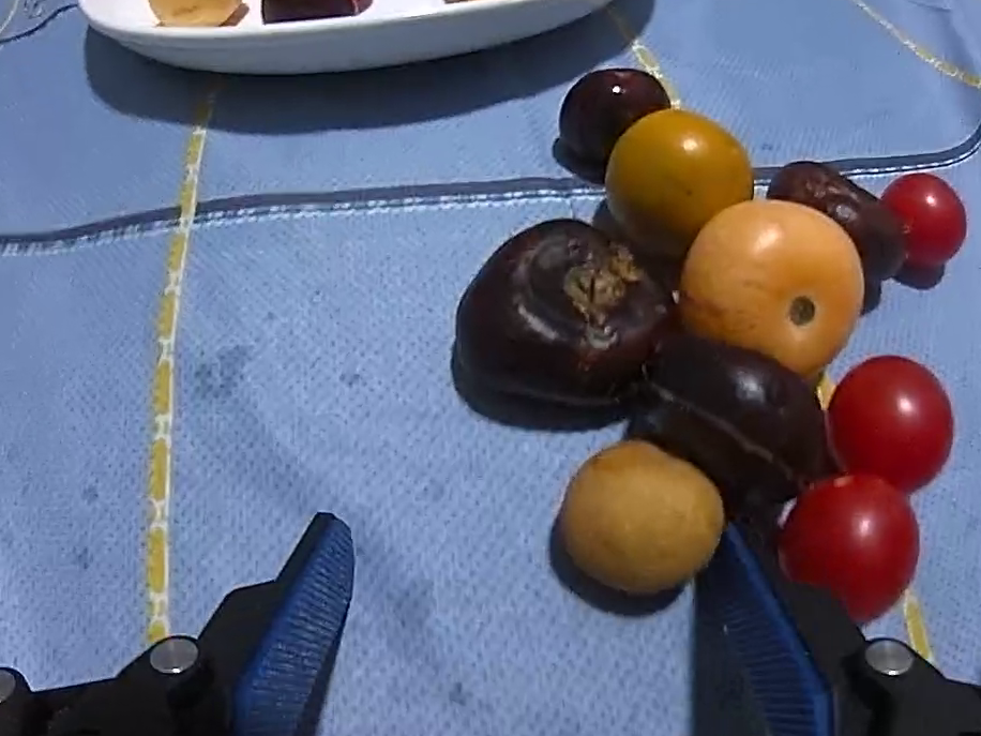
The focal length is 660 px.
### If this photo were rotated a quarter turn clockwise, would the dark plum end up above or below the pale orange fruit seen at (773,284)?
Above.

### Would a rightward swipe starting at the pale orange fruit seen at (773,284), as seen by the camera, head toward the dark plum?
No.

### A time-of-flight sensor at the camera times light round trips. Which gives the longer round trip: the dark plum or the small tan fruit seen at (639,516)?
The dark plum.

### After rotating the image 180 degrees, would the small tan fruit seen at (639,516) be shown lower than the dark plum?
No.

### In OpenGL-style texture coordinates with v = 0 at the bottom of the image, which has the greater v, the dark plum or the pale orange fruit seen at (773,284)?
The dark plum.

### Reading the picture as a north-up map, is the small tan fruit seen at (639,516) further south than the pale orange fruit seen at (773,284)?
Yes.

